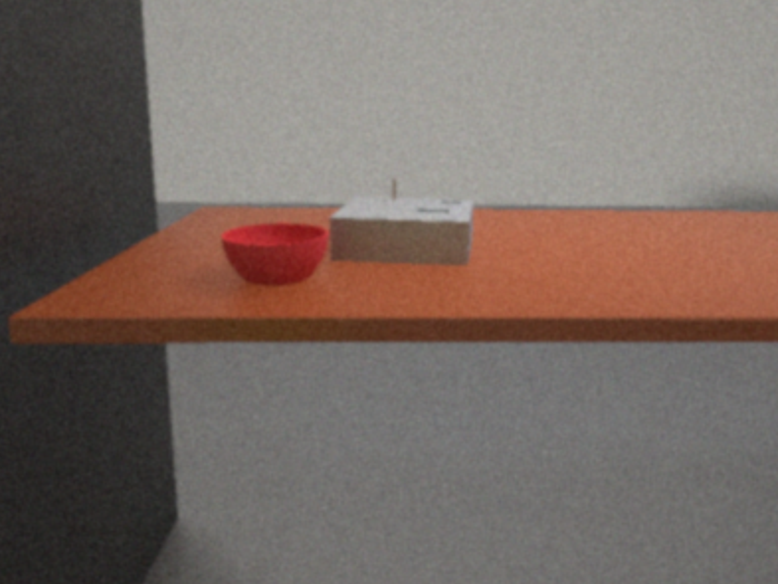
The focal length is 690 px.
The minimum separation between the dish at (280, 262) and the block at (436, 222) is 36 mm.
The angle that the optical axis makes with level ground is 17 degrees.
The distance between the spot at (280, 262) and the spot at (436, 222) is 232 mm.
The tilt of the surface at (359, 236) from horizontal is 90 degrees.
